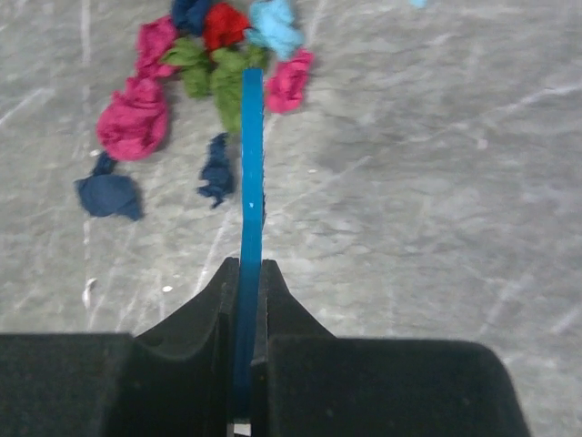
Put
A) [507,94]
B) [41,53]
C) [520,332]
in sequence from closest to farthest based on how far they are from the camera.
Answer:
[507,94] < [520,332] < [41,53]

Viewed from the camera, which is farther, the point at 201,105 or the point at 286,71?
the point at 201,105

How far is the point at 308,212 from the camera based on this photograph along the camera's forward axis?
333mm

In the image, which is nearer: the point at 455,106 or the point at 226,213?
the point at 455,106

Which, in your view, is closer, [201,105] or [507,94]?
[507,94]

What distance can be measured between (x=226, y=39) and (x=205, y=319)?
0.271 m

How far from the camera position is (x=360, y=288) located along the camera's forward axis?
335mm

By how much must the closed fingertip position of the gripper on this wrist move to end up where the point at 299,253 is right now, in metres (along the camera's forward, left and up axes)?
(0.190, -0.022, -0.012)

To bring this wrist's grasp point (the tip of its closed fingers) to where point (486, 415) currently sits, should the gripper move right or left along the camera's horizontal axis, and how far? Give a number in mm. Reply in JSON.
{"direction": "right", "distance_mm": 30}

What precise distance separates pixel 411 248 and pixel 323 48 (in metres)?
0.174

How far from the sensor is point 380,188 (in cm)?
32.2

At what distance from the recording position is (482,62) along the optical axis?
299 mm

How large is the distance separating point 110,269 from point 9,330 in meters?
0.144

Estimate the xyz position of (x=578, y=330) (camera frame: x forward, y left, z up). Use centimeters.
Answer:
(31.5, -22.1, -8.6)

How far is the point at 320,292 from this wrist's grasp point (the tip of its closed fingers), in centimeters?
20.1

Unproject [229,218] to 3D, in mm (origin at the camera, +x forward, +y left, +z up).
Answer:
(343, 54, 0)

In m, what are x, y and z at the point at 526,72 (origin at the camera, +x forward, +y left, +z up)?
(0.296, -0.172, 0.107)

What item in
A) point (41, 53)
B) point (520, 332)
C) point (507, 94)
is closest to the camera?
point (507, 94)

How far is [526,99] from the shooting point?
0.298 metres

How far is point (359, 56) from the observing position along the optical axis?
31.0cm

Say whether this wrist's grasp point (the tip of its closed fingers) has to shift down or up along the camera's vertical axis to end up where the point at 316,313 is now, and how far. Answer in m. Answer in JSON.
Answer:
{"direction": "down", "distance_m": 0.064}

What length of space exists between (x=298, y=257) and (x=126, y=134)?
178mm

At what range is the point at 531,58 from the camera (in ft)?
0.965

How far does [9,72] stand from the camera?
1.166 feet

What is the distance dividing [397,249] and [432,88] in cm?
12.8

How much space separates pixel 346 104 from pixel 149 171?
0.593ft

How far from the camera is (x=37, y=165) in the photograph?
14.34 inches
